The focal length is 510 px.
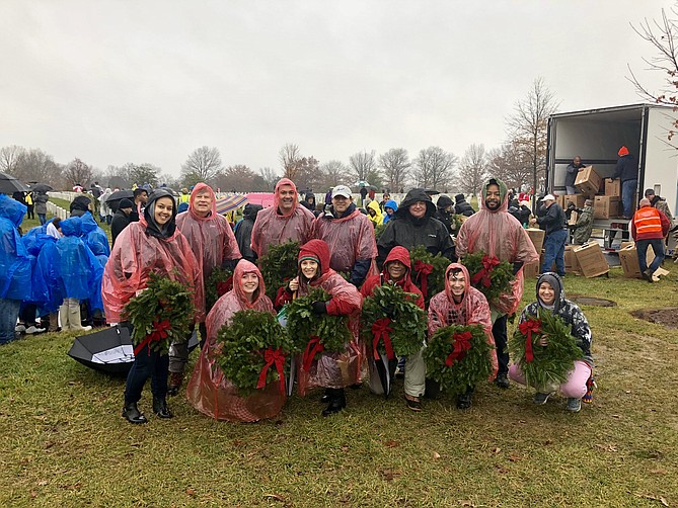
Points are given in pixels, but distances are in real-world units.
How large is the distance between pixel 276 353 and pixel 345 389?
1.20 m

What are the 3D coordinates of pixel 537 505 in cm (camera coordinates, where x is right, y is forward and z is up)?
(120, 312, -153)

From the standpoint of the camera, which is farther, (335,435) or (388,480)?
(335,435)

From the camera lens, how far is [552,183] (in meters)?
13.1

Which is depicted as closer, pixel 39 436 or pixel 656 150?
pixel 39 436

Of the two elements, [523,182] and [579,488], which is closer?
[579,488]

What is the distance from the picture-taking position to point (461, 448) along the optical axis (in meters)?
3.82

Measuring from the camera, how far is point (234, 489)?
3.32 meters

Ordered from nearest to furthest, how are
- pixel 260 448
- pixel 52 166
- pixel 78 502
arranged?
pixel 78 502 < pixel 260 448 < pixel 52 166

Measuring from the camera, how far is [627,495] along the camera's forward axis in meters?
3.20

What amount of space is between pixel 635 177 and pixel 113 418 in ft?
40.7

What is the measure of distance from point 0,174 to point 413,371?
18.8 ft

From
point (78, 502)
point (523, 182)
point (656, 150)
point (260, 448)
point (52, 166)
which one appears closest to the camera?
point (78, 502)

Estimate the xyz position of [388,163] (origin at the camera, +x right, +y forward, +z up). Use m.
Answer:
(6.76, 70.06, 12.35)

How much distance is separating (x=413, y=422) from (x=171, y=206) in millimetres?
2664

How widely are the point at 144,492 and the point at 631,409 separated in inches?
156

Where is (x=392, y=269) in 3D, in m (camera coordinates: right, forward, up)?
(0.48, 4.60, -0.14)

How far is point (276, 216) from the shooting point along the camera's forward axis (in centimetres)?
500

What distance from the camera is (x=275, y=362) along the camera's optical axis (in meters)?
3.97

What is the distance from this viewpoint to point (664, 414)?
4.34 meters

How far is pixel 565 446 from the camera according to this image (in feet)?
12.5

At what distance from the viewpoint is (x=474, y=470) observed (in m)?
3.53

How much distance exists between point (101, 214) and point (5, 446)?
1861 centimetres
